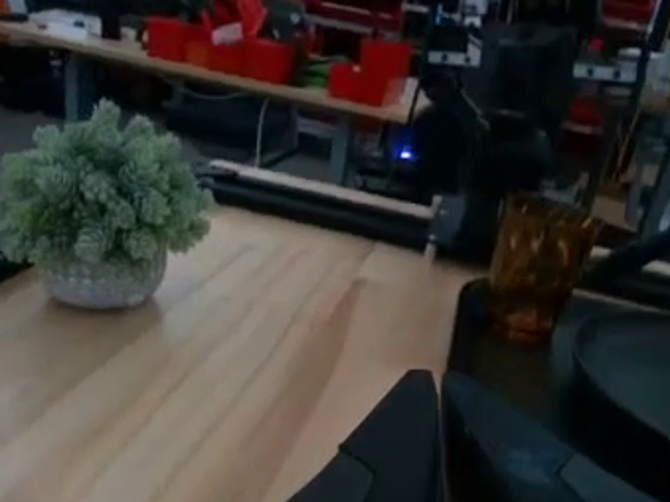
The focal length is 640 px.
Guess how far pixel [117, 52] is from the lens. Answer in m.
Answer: ~2.566 meters
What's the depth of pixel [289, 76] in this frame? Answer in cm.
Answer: ~234.8 centimeters
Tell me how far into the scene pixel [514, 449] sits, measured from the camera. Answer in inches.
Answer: ~2.9 inches
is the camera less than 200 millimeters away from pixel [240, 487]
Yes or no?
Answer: no
